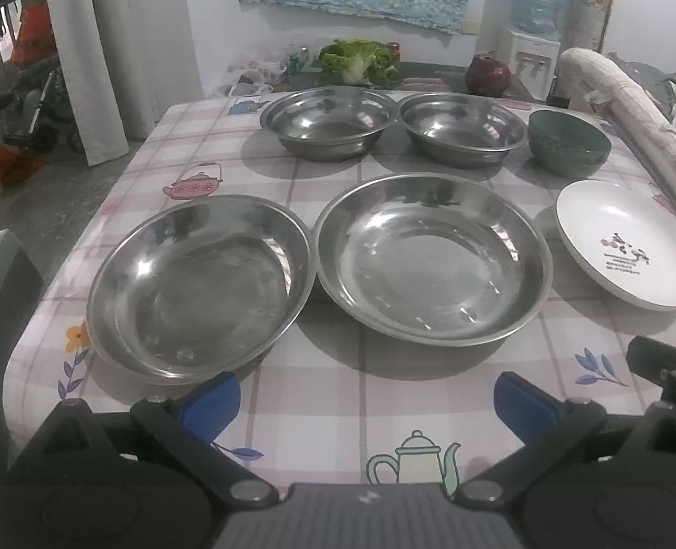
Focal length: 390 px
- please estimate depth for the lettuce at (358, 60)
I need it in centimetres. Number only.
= 71.9
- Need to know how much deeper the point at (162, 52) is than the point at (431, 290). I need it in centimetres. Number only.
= 115.9
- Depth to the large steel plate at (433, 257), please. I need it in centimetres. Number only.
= 34.2
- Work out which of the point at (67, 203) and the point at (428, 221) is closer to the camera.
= point at (428, 221)
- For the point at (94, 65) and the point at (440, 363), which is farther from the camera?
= point at (94, 65)
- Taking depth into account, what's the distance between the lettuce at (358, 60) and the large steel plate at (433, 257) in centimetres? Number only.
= 56.8
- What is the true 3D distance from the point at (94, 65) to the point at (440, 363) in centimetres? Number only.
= 168.4
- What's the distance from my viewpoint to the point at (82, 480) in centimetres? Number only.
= 5.4
